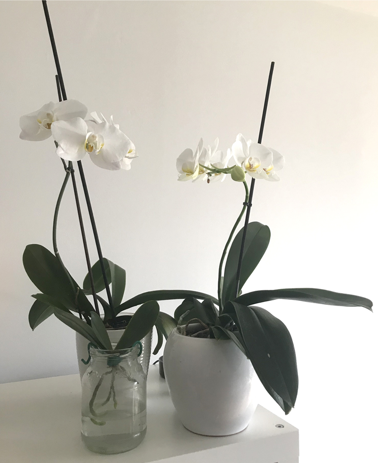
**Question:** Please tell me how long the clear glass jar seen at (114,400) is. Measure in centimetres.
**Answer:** 15.0 centimeters

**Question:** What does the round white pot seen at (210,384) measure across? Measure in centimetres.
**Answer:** 13.1 centimeters

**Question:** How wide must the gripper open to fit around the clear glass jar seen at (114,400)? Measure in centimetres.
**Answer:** 9.4 centimeters

